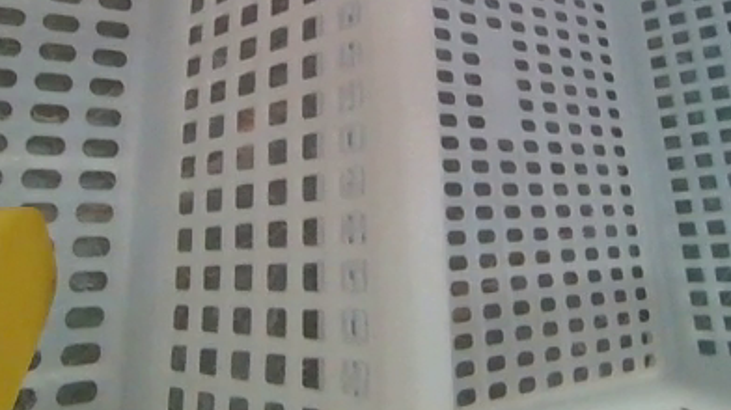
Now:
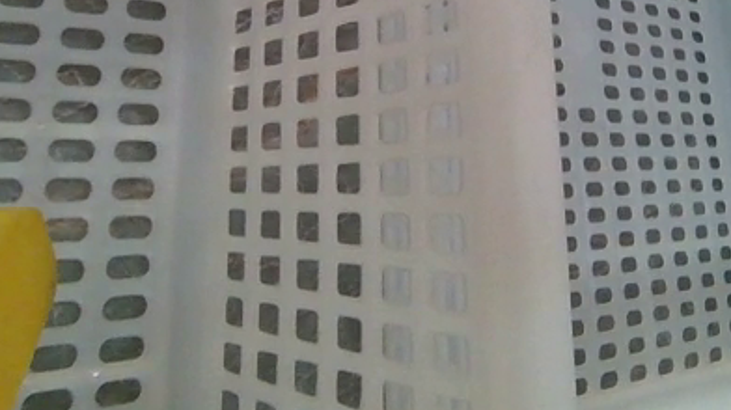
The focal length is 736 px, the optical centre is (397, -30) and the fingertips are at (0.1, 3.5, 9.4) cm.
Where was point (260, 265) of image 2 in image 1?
[203, 274]
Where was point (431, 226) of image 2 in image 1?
[341, 225]
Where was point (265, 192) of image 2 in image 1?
[209, 211]
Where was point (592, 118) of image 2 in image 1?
[510, 148]
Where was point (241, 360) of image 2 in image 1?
[186, 359]
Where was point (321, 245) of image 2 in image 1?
[254, 250]
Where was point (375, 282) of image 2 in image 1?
[297, 277]
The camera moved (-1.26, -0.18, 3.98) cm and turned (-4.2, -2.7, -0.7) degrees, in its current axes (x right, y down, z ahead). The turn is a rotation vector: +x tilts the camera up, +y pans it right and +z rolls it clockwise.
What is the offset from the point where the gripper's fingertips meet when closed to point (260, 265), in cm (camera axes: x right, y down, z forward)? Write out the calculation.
Same point in image 1: (203, 274)
Lens distortion: small
Corrected for the turn = (203, 274) rotated by (4.2, 2.7, 0.7) degrees = (241, 208)
Parallax in y = 208 - 265 = -57 px
Pixels from centre = 208 - (-30) = 238 px
Depth = (focal length · move down - pixels from centre · move ahead) / parallax = (736 · (-0.18) - 238 · 3.98) / (-57) = (-132.48 - 947.24) / (-57) = -1079.72 / (-57) = 18.9 cm
Right of the camera = (x - centre x) · depth / focal length = (260 - 397) · 18.9 / 736 = -3.5 cm
Down from the camera = (y - centre y) · depth / focal length = (265 - (-30)) · 18.9 / 736 = 7.6 cm
From the fingertips = (right, down, depth) - fingertips = (-3.5, 7.6, 18.9) - (0.1, 3.5, 9.4) = (-3.6, 4.1, 9.5) cm
Between the fingers? no
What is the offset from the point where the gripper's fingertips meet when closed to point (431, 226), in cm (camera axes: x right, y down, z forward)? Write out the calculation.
Same point in image 1: (341, 225)
Lens distortion: small
Corrected for the turn = (341, 225) rotated by (4.2, 2.7, 0.7) degrees = (374, 165)
Parallax in y = 165 - 226 = -61 px
Pixels from centre = 165 - (-30) = 195 px
Depth = (focal length · move down - pixels from centre · move ahead) / parallax = (736 · (-0.18) - 195 · 3.98) / (-61) = (-132.48 - 776.1) / (-61) = -908.58 / (-61) = 14.9 cm
Right of the camera = (x - centre x) · depth / focal length = (431 - 397) · 14.9 / 736 = 0.7 cm
Down from the camera = (y - centre y) · depth / focal length = (226 - (-30)) · 14.9 / 736 = 5.2 cm
From the fingertips = (right, down, depth) - fingertips = (0.7, 5.2, 14.9) - (0.1, 3.5, 9.4) = (0.6, 1.7, 5.5) cm
Between the fingers? no
